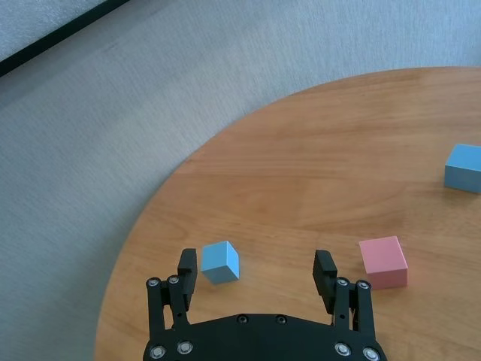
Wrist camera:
The distance between the lens and the pink cube at (384,262) is 23.1 cm.
To fit around the pink cube at (384,262), the fingers should spread 3.1 cm.
